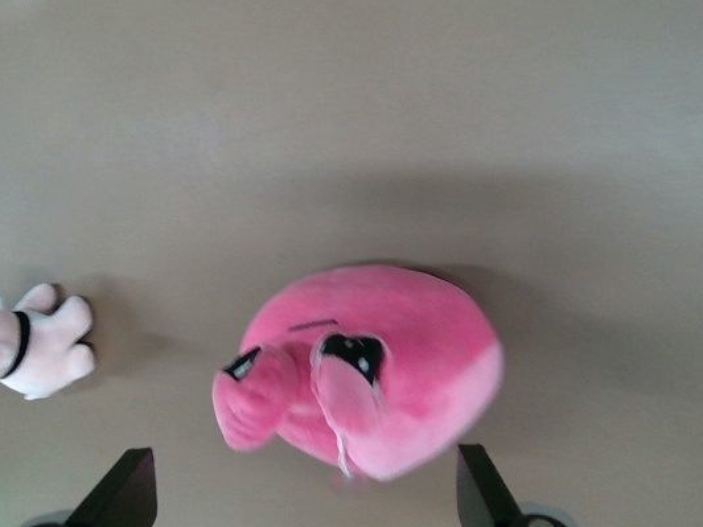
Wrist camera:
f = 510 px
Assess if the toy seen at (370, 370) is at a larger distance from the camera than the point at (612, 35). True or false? false
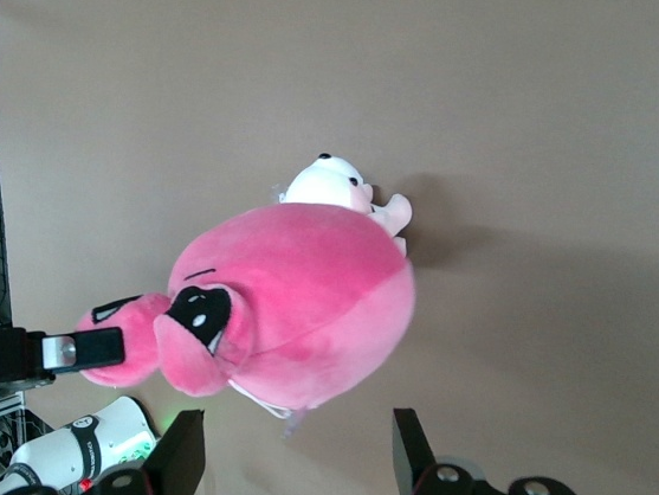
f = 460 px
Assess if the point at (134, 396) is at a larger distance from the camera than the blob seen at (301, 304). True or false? true
